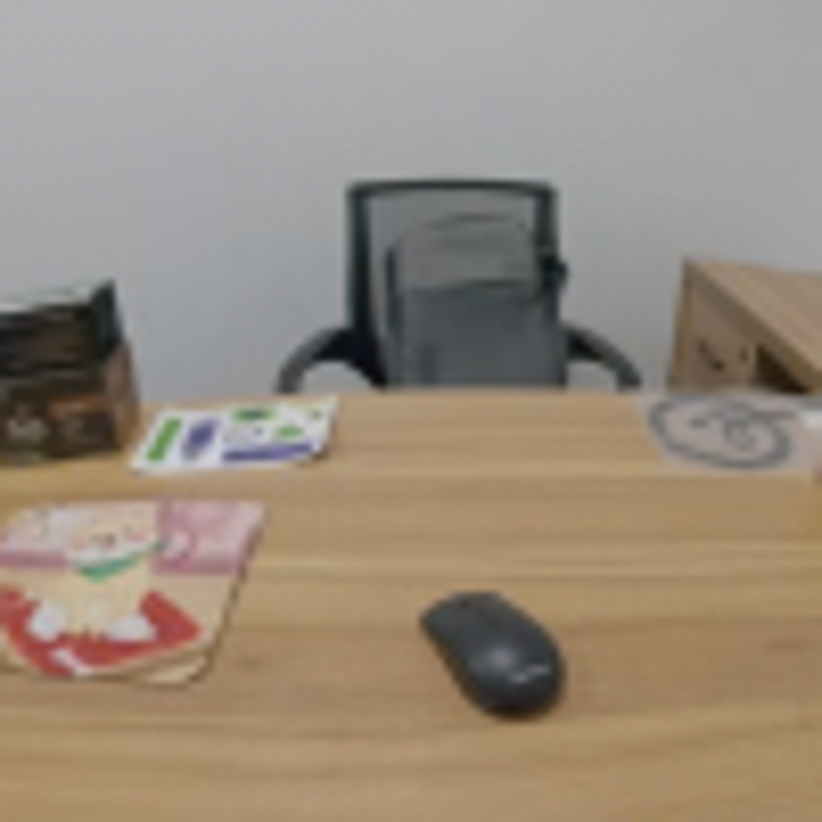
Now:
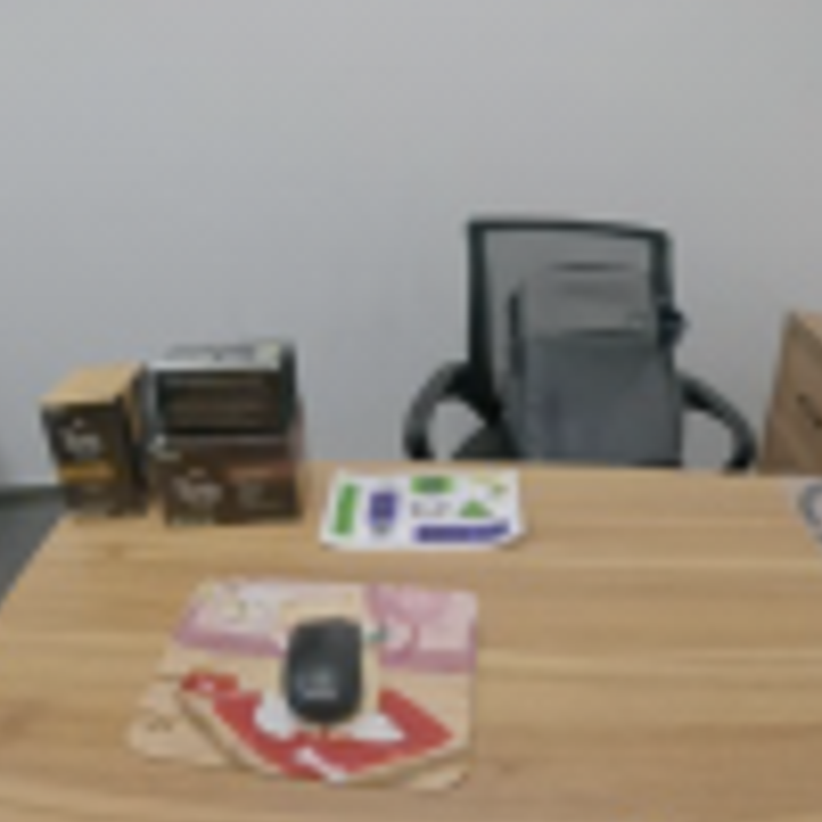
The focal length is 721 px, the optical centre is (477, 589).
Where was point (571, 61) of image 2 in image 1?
[461, 30]
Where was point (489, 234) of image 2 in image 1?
[371, 198]
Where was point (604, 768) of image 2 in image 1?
[356, 664]
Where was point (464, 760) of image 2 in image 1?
[206, 655]
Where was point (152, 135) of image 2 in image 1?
[60, 129]
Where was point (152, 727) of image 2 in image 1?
out of view
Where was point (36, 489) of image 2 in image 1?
out of view
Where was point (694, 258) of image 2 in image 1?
[595, 223]
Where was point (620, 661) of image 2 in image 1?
[401, 560]
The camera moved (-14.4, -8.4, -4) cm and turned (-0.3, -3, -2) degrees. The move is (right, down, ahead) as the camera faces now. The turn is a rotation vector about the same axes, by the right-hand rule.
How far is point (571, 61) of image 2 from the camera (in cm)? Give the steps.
Same point in image 1: (461, 30)
Lens distortion: too large to triangulate
Depth: about 134.3 cm
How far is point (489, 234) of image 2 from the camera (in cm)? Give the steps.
Same point in image 1: (371, 198)
Lens distortion: too large to triangulate
Depth: about 131.7 cm
